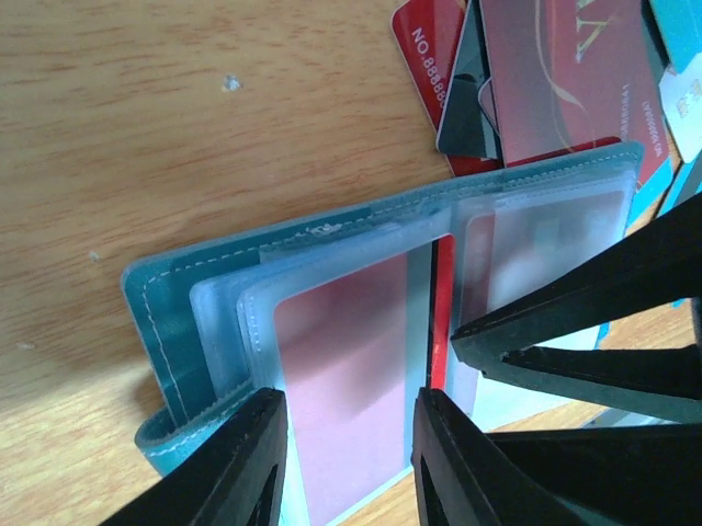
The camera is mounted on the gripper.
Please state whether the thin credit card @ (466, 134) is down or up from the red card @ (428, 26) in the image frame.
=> down
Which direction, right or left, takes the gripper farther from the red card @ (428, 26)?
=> left
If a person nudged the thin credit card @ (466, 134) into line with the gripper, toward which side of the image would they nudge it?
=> left
